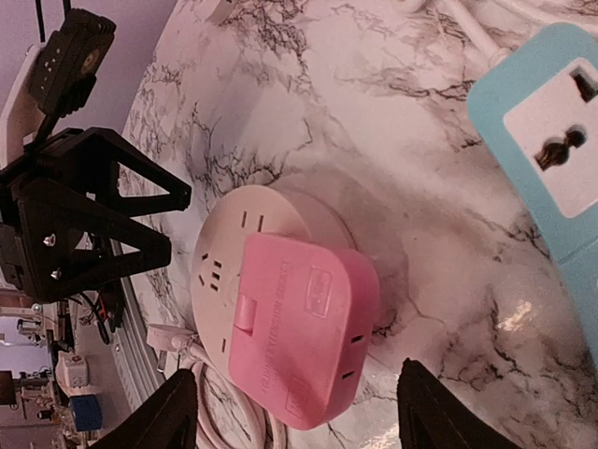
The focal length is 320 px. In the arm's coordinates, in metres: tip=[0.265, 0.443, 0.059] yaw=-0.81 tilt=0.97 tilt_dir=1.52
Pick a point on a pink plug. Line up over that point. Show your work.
Pink plug: at (299, 332)
Where the gripper would land: (300, 384)
Offset right in the image ≈ 0.000 m
Offset up in the image ≈ 0.018 m
Image right, in the arm's axes = (cos(yaw), sin(yaw)) = (cos(-0.81), sin(-0.81)) = (0.689, -0.724)
Image up, in the arm's axes = (-sin(yaw), cos(yaw)) = (0.724, 0.689)
Move = offset right × image right + offset up × image up = 0.000 × (0.689, -0.724) + 0.018 × (0.724, 0.689) = (0.013, 0.012) m
New position = tip + move = (0.265, 0.443) + (0.013, 0.012) = (0.278, 0.455) m
Distance to move = √(0.013² + 0.012²) = 0.018 m
Already lined up (within 0.02 m)? 0.018 < 0.02, so yes
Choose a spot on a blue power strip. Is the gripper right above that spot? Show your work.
Blue power strip: at (552, 141)
Where the gripper would land: (300, 384)
Offset right in the image ≈ 0.078 m
Offset up in the image ≈ 0.065 m
Image right, in the arm's axes = (cos(yaw), sin(yaw)) = (cos(-0.81), sin(-0.81)) = (0.689, -0.724)
Image up, in the arm's axes = (-sin(yaw), cos(yaw)) = (0.724, 0.689)
Move = offset right × image right + offset up × image up = 0.078 × (0.689, -0.724) + 0.065 × (0.724, 0.689) = (0.101, -0.012) m
New position = tip + move = (0.265, 0.443) + (0.101, -0.012) = (0.366, 0.431) m
Distance to move = √(0.101² + (-0.012)²) = 0.102 m
Lined up (within 0.02 m)? 0.102 ≥ 0.02, so no
